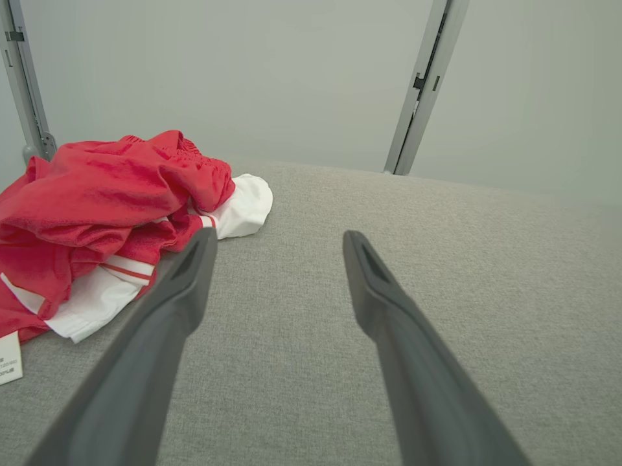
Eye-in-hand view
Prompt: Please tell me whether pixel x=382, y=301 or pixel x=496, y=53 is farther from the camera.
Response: pixel x=496, y=53

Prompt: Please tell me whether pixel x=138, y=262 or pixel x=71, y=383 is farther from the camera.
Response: pixel x=138, y=262

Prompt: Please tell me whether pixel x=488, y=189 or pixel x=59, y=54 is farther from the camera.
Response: pixel x=59, y=54

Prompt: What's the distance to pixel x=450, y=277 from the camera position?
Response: 32.5 cm

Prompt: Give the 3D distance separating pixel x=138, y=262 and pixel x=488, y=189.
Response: 54.3 cm

